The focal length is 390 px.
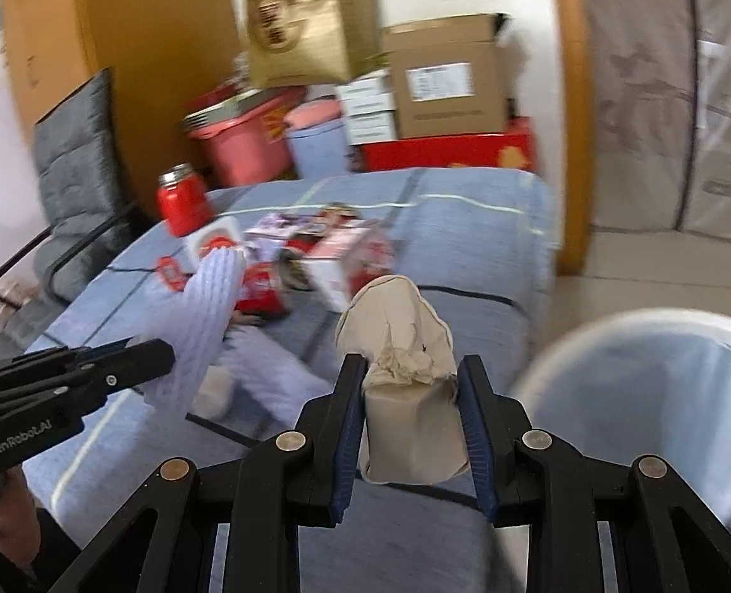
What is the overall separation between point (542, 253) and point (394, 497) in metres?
0.29

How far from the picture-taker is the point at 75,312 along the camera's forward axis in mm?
455

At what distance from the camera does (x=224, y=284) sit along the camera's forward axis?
22.0 centimetres

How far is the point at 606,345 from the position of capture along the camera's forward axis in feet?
0.77

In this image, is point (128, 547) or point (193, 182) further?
point (193, 182)

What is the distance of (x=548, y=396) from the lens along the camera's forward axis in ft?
0.73

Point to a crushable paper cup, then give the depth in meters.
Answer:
(406, 383), 0.109 meters

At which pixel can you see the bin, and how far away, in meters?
[684,326], 0.214 meters

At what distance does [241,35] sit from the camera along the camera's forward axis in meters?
1.00

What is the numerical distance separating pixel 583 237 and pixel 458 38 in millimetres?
653

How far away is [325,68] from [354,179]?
0.40 m

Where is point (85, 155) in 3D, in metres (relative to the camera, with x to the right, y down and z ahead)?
(-0.561, -0.259, 0.582)

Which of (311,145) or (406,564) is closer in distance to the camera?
(406,564)

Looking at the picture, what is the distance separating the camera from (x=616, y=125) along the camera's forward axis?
3.097 feet

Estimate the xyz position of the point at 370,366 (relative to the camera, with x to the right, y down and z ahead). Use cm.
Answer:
(0.1, 2.1, 11.5)

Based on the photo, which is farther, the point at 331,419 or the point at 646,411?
the point at 646,411

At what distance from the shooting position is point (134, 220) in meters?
0.69

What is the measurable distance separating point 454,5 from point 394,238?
0.75m

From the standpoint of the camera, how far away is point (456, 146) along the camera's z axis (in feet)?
2.60
